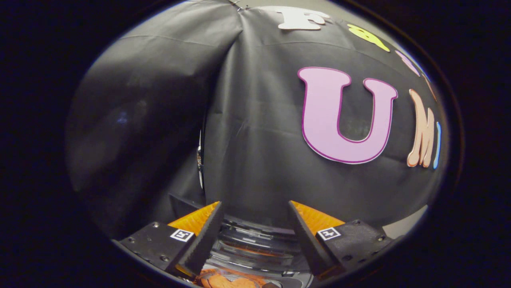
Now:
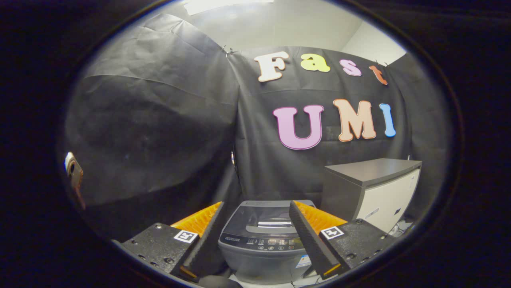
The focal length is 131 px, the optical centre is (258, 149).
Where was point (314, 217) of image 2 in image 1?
on the gripper
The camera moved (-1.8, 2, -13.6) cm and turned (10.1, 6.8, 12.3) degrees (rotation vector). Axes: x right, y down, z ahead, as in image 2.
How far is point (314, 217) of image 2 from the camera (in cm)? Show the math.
Match in image 1: it moves with the camera, so can't triangulate
Depth: about 10.0 cm
